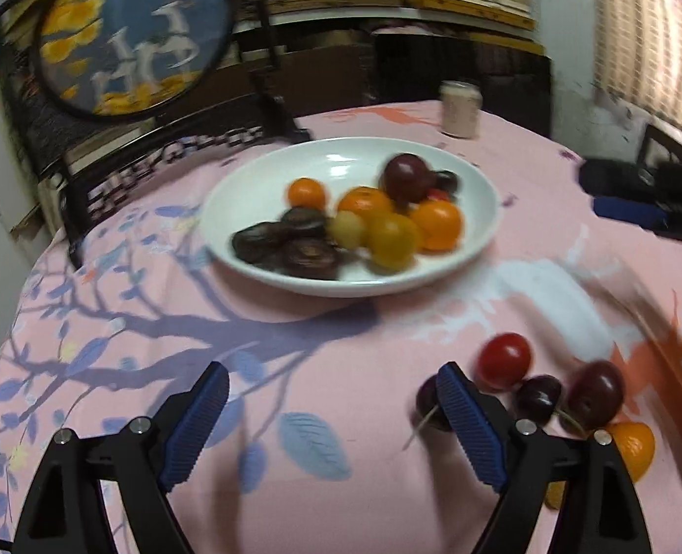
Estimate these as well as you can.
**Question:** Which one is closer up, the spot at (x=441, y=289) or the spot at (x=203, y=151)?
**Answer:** the spot at (x=441, y=289)

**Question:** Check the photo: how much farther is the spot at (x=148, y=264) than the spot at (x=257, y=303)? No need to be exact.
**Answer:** 5 centimeters

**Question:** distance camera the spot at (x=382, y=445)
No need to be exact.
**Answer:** 13 centimeters

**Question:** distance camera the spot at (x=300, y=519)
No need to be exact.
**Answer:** 10 centimeters

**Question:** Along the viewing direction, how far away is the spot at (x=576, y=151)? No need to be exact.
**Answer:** 114 centimeters

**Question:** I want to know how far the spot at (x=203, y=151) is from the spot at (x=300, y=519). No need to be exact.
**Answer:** 50 centimeters

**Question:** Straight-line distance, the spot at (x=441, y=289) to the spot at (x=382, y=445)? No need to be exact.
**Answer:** 11 centimeters

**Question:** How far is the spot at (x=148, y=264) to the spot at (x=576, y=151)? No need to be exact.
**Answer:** 182 centimeters

